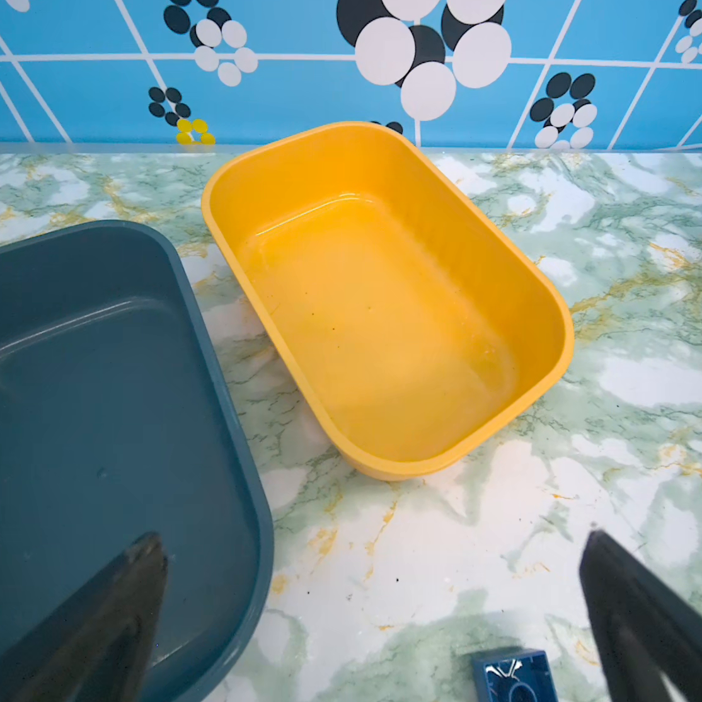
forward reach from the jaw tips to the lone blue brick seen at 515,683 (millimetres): 40
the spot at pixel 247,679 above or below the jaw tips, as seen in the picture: below
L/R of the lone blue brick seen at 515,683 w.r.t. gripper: right
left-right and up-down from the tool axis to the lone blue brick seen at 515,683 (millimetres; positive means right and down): (68, 144)
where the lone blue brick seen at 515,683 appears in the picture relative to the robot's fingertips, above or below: below
